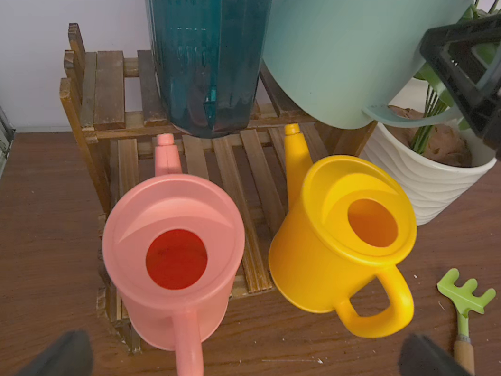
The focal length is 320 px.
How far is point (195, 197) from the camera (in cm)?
23.9
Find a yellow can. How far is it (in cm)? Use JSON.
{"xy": [344, 239], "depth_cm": 23.9}
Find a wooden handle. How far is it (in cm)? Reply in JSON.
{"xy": [464, 352], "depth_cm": 45.1}
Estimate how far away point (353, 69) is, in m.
0.243
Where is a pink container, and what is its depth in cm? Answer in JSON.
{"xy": [173, 237], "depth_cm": 22.8}
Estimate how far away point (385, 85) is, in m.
0.254
